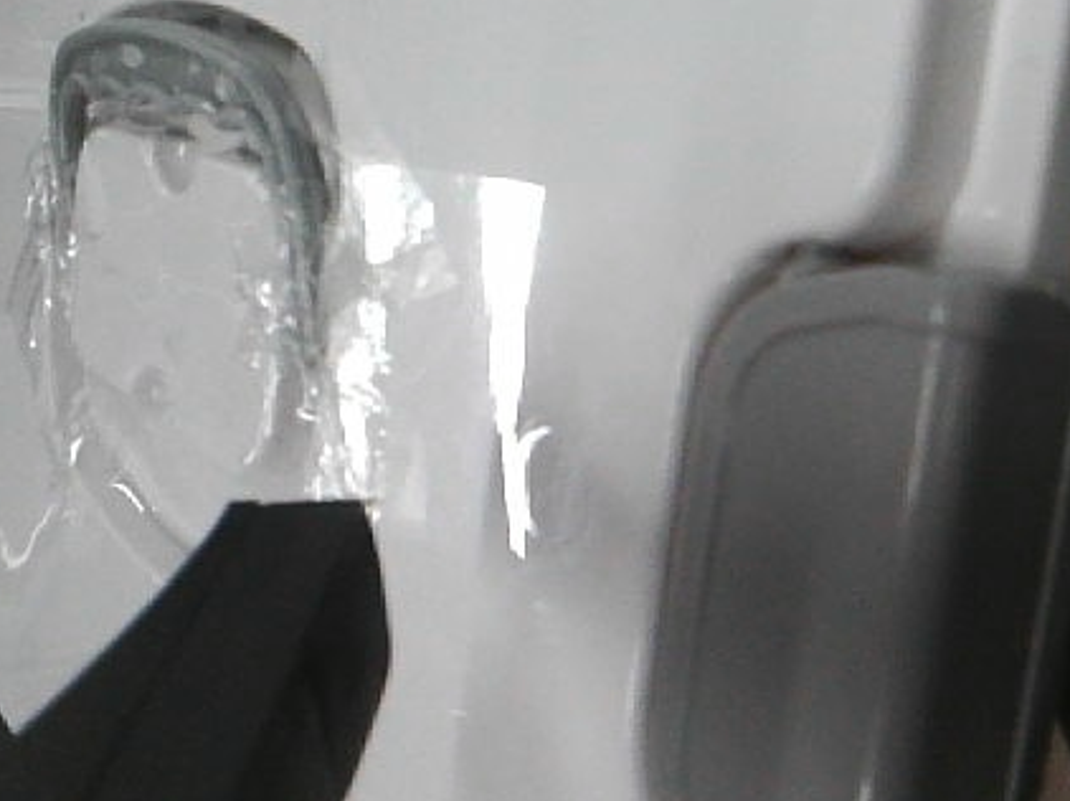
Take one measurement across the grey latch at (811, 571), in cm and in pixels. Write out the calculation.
Real size ≈ 3.7 cm
Edges: (664, 548), (1064, 613)
Size in pixels = √((1064 - 664)² + (613 - 548)²) = 405 px
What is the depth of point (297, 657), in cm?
8.8
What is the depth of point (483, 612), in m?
0.14
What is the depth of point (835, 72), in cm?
10.6
